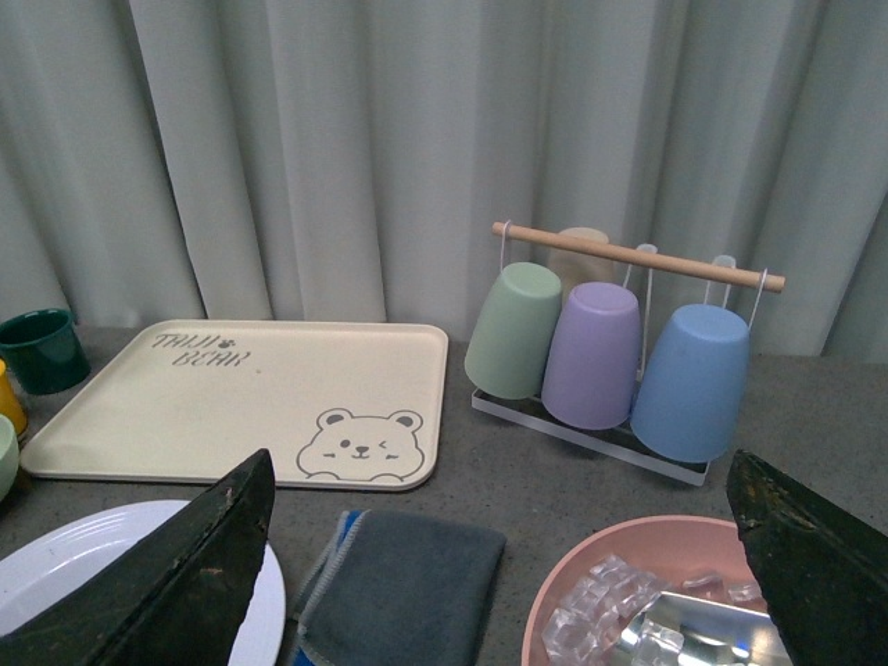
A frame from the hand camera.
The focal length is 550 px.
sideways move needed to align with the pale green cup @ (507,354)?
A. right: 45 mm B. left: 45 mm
A.
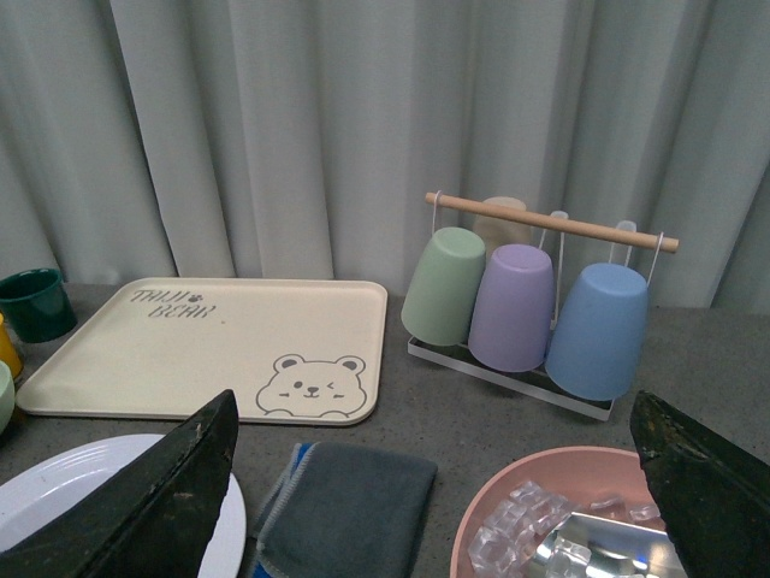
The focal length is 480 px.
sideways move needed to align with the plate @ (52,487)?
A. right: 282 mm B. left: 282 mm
B.
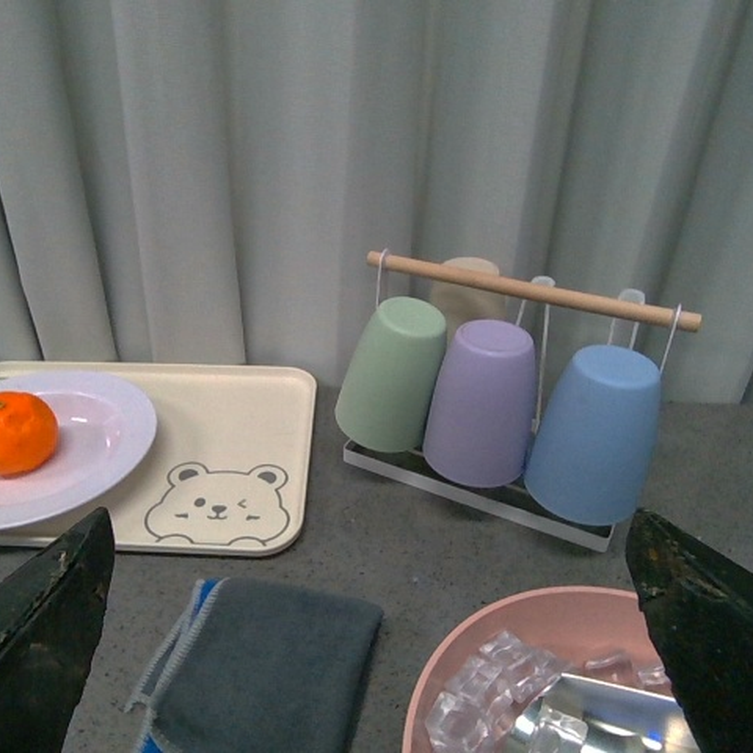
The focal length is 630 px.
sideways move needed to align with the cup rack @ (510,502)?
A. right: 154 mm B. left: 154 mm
A.
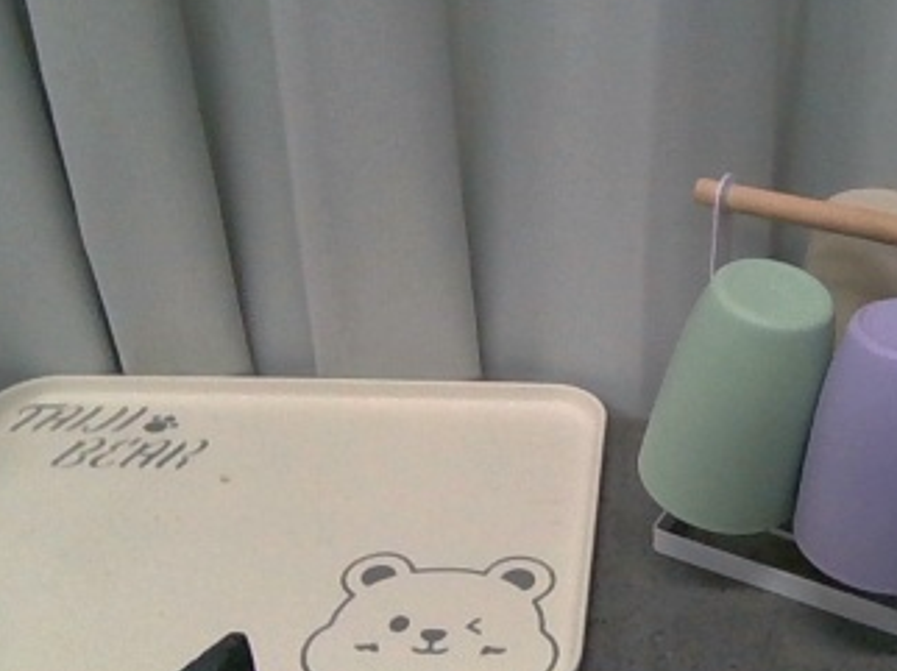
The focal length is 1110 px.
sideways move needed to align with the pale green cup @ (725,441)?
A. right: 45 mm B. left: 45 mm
A.
